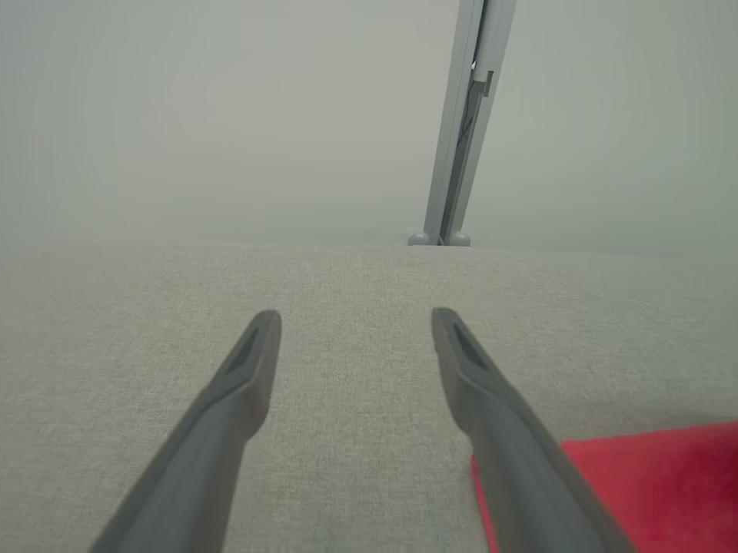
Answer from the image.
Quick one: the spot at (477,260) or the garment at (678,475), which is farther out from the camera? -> the spot at (477,260)
